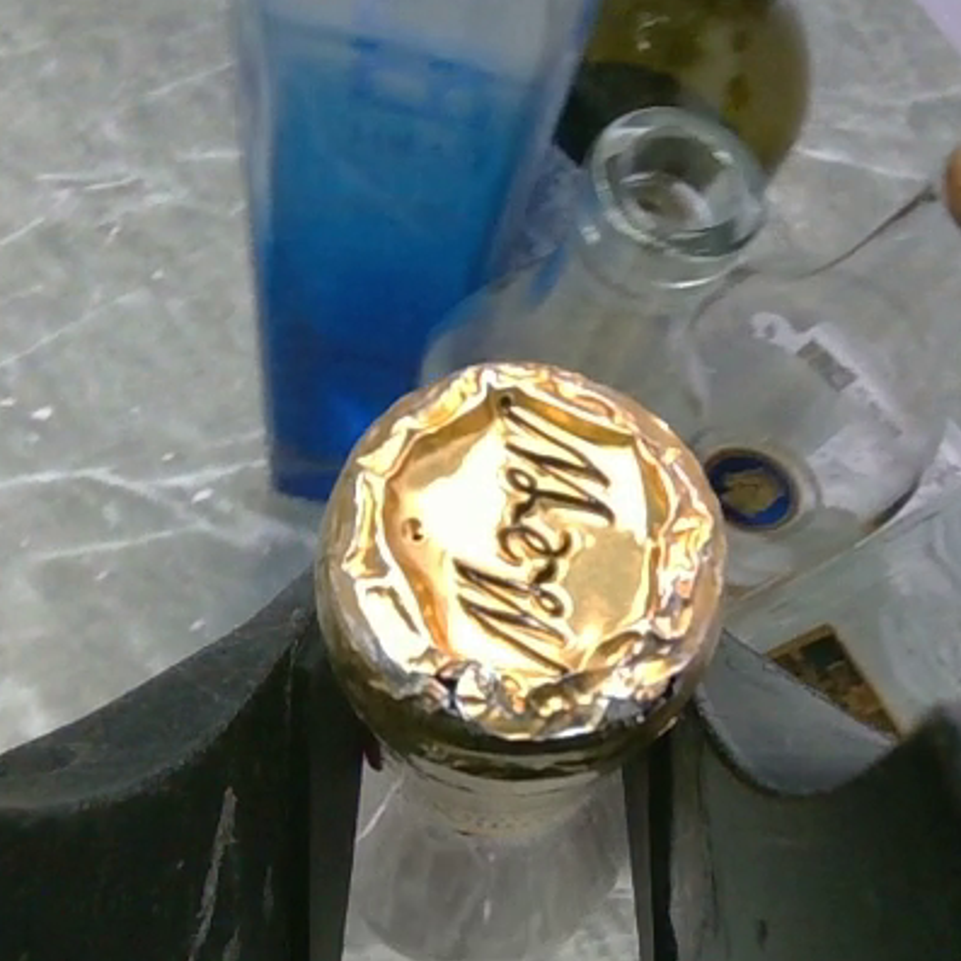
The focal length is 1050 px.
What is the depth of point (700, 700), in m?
0.093
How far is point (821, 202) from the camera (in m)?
0.508
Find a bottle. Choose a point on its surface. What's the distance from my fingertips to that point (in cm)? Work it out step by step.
Where the fingertips would meet: pixel (503, 577), depth ≈ 14.9 cm
Bottle: pixel (521, 582), depth ≈ 9.2 cm
Ahead = object depth − fingertip depth = 9.2 − 14.9 = -5.7 cm
Right of the fingertips ≈ 0.4 cm
Down from the fingertips ≈ -0.7 cm
Straight-line distance = √(ahead² + right² + down²) = √((-5.7)² + 0.4² + (-0.7)²) = 5.8 cm
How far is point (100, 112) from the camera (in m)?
0.444
